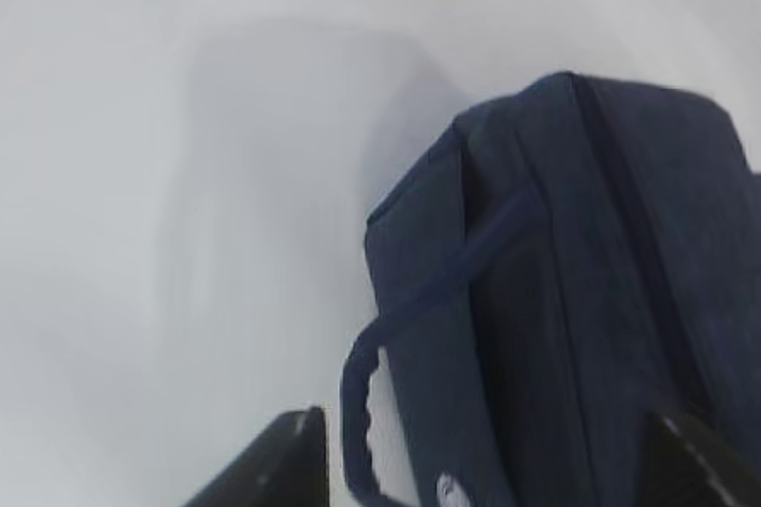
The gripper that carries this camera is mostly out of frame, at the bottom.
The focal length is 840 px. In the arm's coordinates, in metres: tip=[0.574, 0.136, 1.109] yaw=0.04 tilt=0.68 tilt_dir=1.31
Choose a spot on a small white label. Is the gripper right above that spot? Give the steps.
Small white label: at (456, 502)
Spot straight below the gripper: (328, 486)
Error right in the picture ≈ 0.048 m
Error up in the picture ≈ -0.006 m
Picture right, in the arm's axes = (cos(yaw), sin(yaw)) = (cos(0.04), sin(0.04)) = (0.999, 0.040)
Picture up, in the arm's axes = (-sin(yaw), cos(yaw)) = (-0.040, 0.999)
Move = error right × picture right + error up × picture up = 0.048 × (0.999, 0.040) + (-0.006) × (-0.040, 0.999) = (0.048, -0.004) m
Goal = tip + move = (0.574, 0.136) + (0.048, -0.004) = (0.622, 0.132) m
Length of the move = √(0.048² + (-0.004)²) = 0.048 m
Lined up (within 0.02 m)? 0.048 ≥ 0.02, so no
